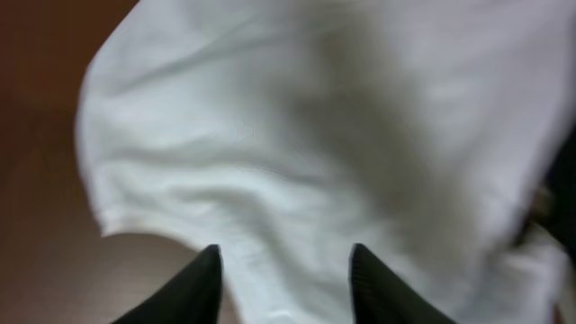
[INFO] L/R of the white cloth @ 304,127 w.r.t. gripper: right
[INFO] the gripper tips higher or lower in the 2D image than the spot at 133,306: higher
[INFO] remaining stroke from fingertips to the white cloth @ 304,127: 190 mm
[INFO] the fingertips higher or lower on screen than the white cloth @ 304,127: lower
